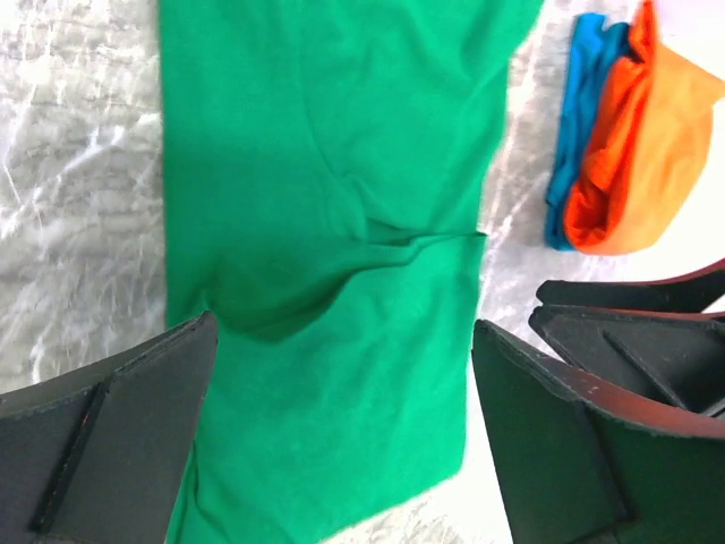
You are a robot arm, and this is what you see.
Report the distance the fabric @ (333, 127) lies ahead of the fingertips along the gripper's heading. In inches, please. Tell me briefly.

About 4.9 inches.

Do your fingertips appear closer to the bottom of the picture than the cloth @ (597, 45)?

Yes.

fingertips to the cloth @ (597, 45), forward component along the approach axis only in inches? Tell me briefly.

13.3 inches forward.

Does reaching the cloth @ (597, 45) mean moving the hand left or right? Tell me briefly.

Should be right.

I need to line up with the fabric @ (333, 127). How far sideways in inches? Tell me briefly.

About 0.4 inches to the left, I think.

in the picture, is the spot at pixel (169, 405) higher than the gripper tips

No.

